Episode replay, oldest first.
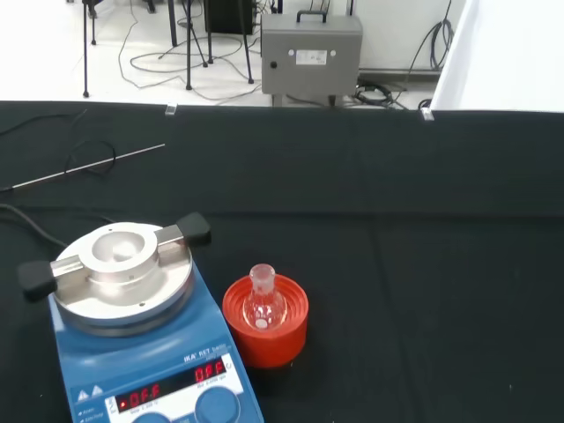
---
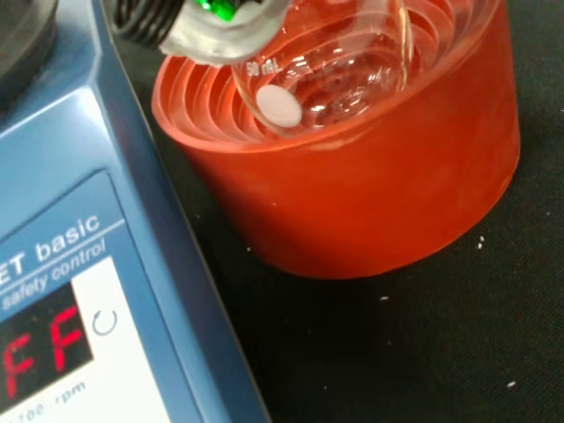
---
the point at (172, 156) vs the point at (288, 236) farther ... point at (172, 156)
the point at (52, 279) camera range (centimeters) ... 10.2
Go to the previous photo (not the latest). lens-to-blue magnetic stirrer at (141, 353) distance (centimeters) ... 51.9
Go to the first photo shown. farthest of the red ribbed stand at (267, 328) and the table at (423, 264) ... table
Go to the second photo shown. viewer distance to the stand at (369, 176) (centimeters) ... 11.7
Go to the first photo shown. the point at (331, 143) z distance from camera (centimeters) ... 95.6
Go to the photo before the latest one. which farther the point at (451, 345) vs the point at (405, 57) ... point at (405, 57)
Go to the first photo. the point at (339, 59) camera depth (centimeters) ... 232.7
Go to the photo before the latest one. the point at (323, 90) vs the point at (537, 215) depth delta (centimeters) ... 159.9
